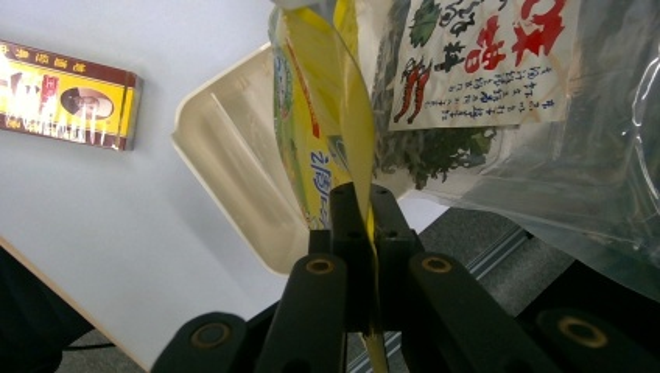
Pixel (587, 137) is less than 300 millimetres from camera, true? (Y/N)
Y
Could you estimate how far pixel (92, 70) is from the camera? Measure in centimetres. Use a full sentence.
Seen from the camera, pixel (92, 70) lies at a depth of 24.1 centimetres.
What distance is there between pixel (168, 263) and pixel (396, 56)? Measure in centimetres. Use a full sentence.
The direct distance between pixel (168, 263) and pixel (396, 56) works out to 25.3 centimetres.
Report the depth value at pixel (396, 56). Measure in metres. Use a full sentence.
Pixel (396, 56) has a depth from the camera of 0.239 metres.
